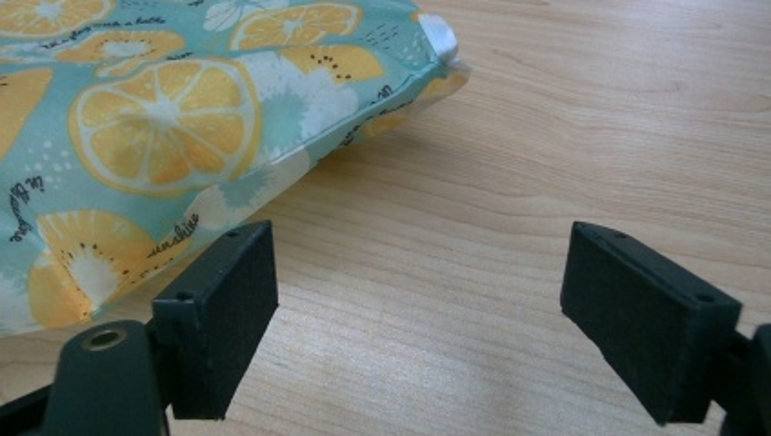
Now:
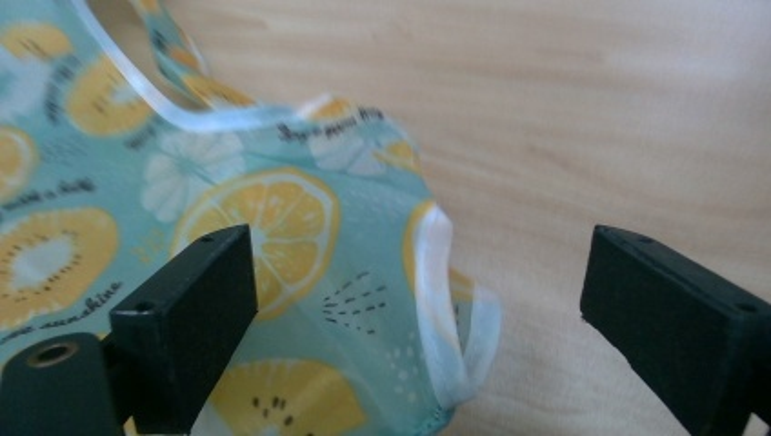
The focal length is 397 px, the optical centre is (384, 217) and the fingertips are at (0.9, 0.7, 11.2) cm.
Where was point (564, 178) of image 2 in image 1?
[518, 68]
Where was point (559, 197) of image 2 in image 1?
[513, 77]
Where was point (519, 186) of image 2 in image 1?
[485, 70]
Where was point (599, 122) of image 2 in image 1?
[544, 39]
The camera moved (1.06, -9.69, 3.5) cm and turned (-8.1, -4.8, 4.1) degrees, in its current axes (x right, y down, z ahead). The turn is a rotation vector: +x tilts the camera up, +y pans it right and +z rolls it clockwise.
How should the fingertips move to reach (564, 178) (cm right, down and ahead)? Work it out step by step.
Match in image 1: (518, 68)
Lens distortion: small
Corrected for the turn = (518, 68) rotated by (8.1, 4.8, -4.1) degrees = (553, -18)
Parallax in y = -18 − 178 = -196 px
Pixels from centre = -18 − 217 = -235 px
Depth = (focal length × move down − pixels from centre × move ahead) ÷ parallax = (397 × (-9.69) − (-235) × 3.5) ÷ (-196) = (-3846.93 − (-822.5)) ÷ (-196) = -3024.43 ÷ (-196) = 15.4 cm
Right of the camera = (x − centre x) × depth ÷ focal length = (564 − 384) × 15.4 ÷ 397 = 7.0 cm
Down from the camera = (y − centre y) × depth ÷ focal length = (178 − 217) × 15.4 ÷ 397 = -1.5 cm
From the fingertips = (right, down, depth) − fingertips = (7.0, -1.5, 15.4) − (0.9, 0.7, 11.2) = (6.1, -2.2, 4.2) cm
Would the fingertips close on that exact spot? no
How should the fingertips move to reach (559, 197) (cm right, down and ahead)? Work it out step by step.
Match in image 1: (513, 77)
Lens distortion: small
Corrected for the turn = (513, 77) rotated by (8.1, 4.8, -4.1) degrees = (547, -7)
Parallax in y = -7 − 197 = -204 px
Pixels from centre = -7 − 217 = -224 px
Depth = (focal length × move down − pixels from centre × move ahead) ÷ parallax = (397 × (-9.69) − (-224) × 3.5) ÷ (-204) = (-3846.93 − (-784)) ÷ (-204) = -3062.93 ÷ (-204) = 15.0 cm
Right of the camera = (x − centre x) × depth ÷ focal length = (559 − 384) × 15.0 ÷ 397 = 6.6 cm
Down from the camera = (y − centre y) × depth ÷ focal length = (197 − 217) × 15.0 ÷ 397 = -0.8 cm
From the fingertips = (right, down, depth) − fingertips = (6.6, -0.8, 15.0) − (0.9, 0.7, 11.2) = (5.7, -1.5, 3.8) cm
Would the fingertips close on that exact spot? no
